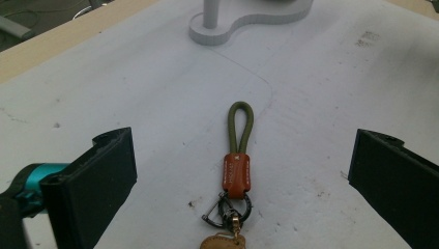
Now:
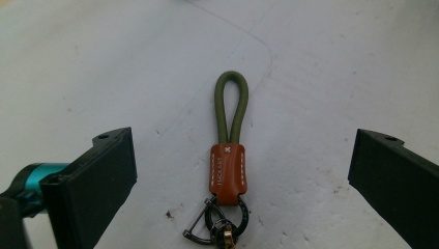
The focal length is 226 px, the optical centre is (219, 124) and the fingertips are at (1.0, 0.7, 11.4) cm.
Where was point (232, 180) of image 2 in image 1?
[240, 180]
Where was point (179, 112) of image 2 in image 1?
[200, 130]
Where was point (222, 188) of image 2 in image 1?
[232, 185]
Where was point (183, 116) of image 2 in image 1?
[203, 133]
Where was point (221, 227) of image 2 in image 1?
[230, 214]
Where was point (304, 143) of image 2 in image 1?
[296, 158]
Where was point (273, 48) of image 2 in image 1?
[274, 86]
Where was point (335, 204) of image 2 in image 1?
[319, 205]
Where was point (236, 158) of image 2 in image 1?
[243, 164]
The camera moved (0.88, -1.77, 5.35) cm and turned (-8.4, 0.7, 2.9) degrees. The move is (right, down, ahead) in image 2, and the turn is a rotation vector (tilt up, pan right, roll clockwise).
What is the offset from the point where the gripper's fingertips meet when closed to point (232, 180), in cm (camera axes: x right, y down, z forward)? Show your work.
Match in image 1: (240, 180)
Lens distortion: small
Corrected for the turn = (240, 180) rotated by (8.4, -0.7, -2.9) degrees = (239, 145)
Shift in y = 145 - 180 = -35 px
Pixels from centre = 145 - 124 = 21 px
Depth = (focal length × move down - pixels from centre × move ahead) / shift = (226 × (-1.77) - 21 × 5.35) / (-35) = (-400.02 - 112.35) / (-35) = -512.37 / (-35) = 14.6 cm
Right of the camera = (x - centre x) × depth / focal length = (232 - 219) × 14.6 / 226 = 0.8 cm
Down from the camera = (y - centre y) × depth / focal length = (180 - 124) × 14.6 / 226 = 3.6 cm
From the fingertips = (right, down, depth) - fingertips = (0.8, 3.6, 14.6) - (1.0, 0.7, 11.4) = (-0.2, 2.9, 3.2) cm
Between the fingers? no
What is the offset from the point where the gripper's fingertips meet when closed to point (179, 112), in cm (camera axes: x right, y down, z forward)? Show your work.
Match in image 1: (200, 130)
Lens distortion: small
Corrected for the turn = (200, 130) rotated by (8.4, -0.7, -2.9) degrees = (197, 98)
Shift in x = 197 - 179 = 18 px
Pixels from centre = 197 - 219 = -22 px
Depth = (focal length × move right - pixels from centre × move ahead) / shift = (226 × 0.88 - (-22) × 5.35) / 18 = (198.88 - (-117.7)) / 18 = 316.58 / 18 = 17.6 cm
Right of the camera = (x - centre x) × depth / focal length = (179 - 219) × 17.6 / 226 = -3.1 cm
Down from the camera = (y - centre y) × depth / focal length = (112 - 124) × 17.6 / 226 = -0.9 cm
From the fingertips = (right, down, depth) - fingertips = (-3.1, -0.9, 17.6) - (1.0, 0.7, 11.4) = (-4.1, -1.6, 6.2) cm
Between the fingers? no
